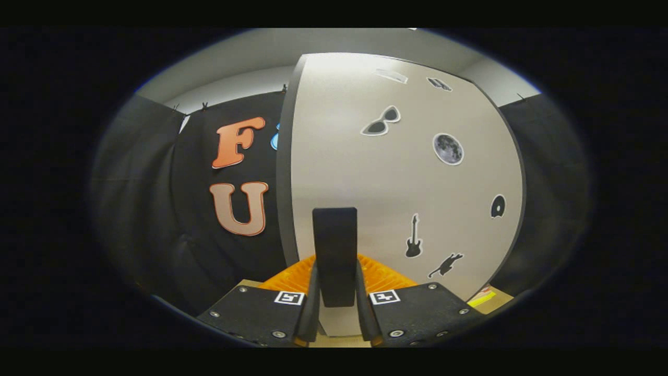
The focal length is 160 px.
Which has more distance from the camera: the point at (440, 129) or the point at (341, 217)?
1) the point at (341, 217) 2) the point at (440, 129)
2
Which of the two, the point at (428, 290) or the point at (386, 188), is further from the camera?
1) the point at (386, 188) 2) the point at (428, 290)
1
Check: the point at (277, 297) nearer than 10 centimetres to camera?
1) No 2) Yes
2
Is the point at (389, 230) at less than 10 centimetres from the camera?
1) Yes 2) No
2
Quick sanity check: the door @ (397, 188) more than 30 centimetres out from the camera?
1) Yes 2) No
2
